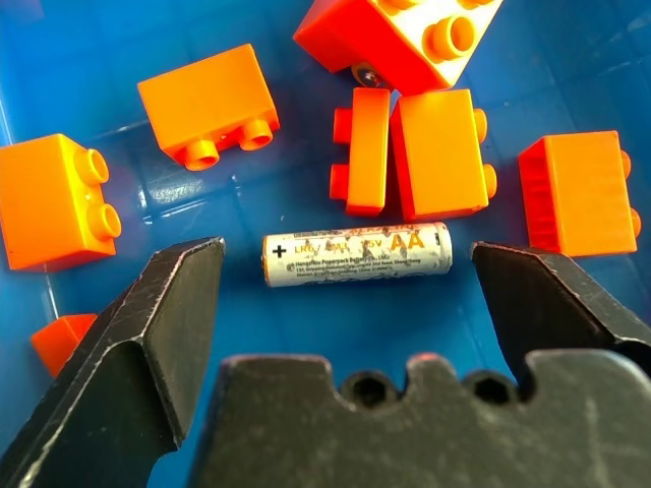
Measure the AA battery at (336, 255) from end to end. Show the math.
Actual size ≈ 4.8 cm
Edge pixels: (263, 261), (451, 247)
Apparent size = sqrt((451 - 263)^2 + (261 - 247)^2) = 189 px
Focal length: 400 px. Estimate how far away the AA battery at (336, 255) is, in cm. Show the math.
Distance from the camera = focal length * actual size / apparent size = 400 * 4.8 / 189 = 10.2 cm
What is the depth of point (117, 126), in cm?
11.8
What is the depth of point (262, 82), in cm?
10.2
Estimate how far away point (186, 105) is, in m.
0.101
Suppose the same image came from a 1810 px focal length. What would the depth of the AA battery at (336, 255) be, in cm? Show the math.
Distance from the camera = focal length * actual size / apparent size = 1810 * 4.8 / 189 = 46.0 cm
